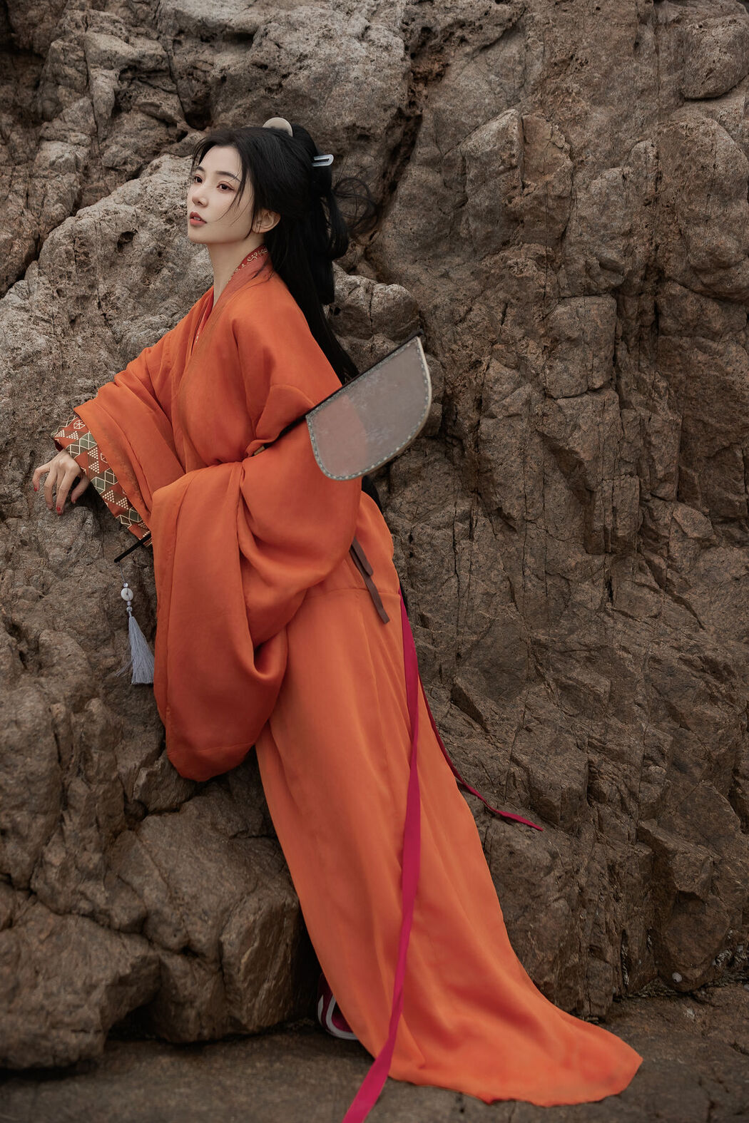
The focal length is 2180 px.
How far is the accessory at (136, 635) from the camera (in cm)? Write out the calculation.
Edges: (123, 576), (134, 684)
Actual size ≈ 19.5 cm
Size in the image = √((134 − 123)² + (684 − 576)²) = 109 px
Distance from the camera = focal length × actual size / size in the image = 2180 × 19.5 / 109 = 390.0 cm
